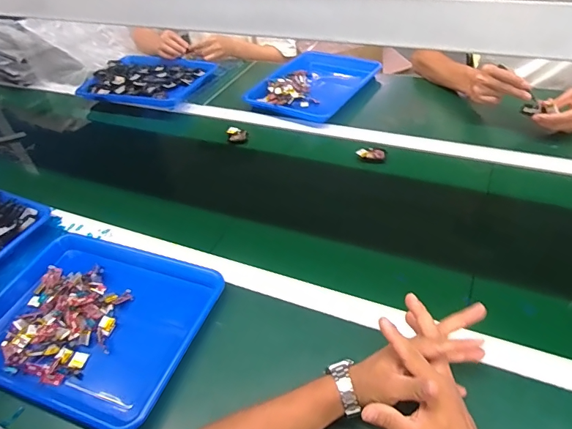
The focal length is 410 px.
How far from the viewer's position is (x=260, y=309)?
60.1 cm

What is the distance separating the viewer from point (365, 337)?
1.934 ft

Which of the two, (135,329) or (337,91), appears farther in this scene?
(337,91)

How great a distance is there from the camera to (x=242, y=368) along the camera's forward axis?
0.572m

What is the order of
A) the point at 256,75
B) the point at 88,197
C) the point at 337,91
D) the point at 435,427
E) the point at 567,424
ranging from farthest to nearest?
the point at 256,75
the point at 337,91
the point at 88,197
the point at 567,424
the point at 435,427

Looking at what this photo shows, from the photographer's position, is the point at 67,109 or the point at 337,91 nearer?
the point at 337,91

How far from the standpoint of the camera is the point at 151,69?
3.782ft

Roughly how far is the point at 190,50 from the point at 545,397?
110.3 centimetres

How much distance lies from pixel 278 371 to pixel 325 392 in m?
0.158

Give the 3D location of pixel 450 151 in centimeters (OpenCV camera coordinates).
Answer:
(32.5, -12.5, 81.3)

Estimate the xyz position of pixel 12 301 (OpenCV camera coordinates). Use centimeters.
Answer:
(-41.7, 13.3, 62.9)

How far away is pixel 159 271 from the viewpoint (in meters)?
0.633

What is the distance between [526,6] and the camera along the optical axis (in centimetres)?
29.0

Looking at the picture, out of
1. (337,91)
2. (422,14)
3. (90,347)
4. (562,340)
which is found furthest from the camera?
(337,91)

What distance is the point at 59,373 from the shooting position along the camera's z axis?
1.755 feet

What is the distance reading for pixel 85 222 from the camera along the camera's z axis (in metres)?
0.758

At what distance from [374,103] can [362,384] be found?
795 millimetres

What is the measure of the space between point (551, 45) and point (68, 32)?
1.258 m

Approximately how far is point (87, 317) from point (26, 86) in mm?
943

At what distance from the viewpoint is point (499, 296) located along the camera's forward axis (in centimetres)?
56.6

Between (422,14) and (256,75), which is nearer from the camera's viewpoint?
(422,14)

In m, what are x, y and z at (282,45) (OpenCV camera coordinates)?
(-0.010, -0.508, 1.255)

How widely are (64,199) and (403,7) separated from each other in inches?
32.83
